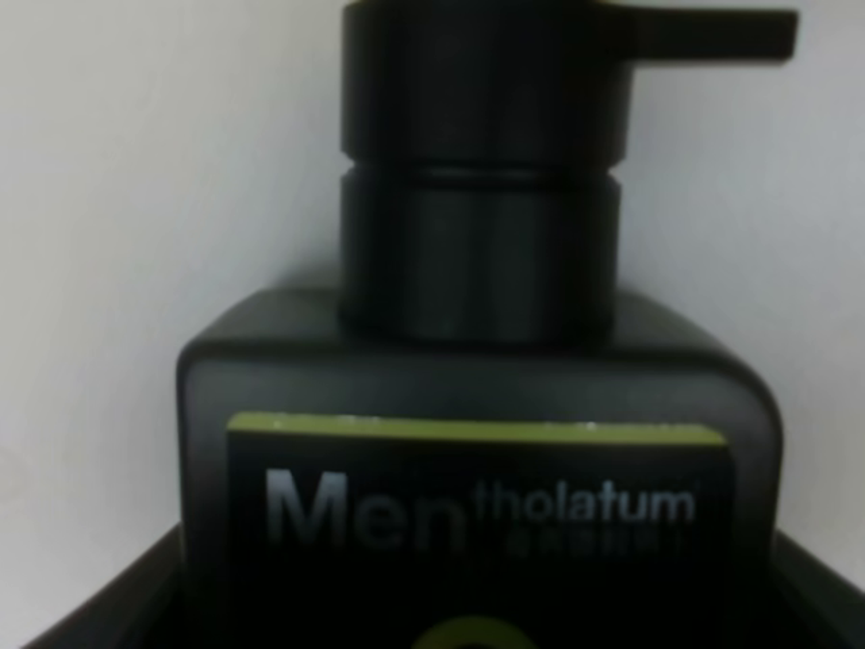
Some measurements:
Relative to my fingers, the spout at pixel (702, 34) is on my right.
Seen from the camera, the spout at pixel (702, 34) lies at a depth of 8 cm.
